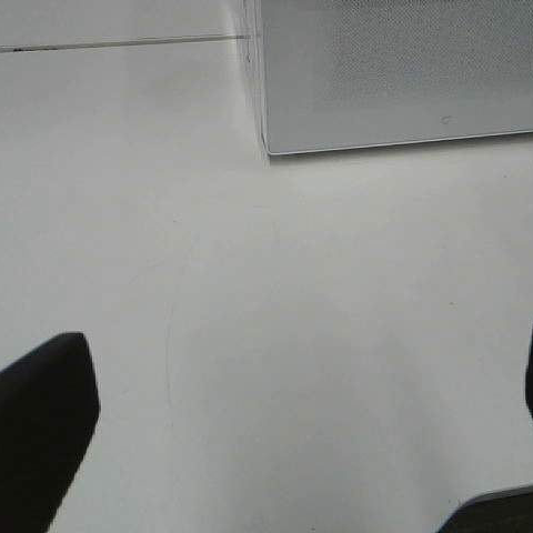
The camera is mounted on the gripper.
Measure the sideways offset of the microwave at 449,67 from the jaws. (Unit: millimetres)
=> Around 125 millimetres right.
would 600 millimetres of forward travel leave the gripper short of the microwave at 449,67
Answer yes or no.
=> No
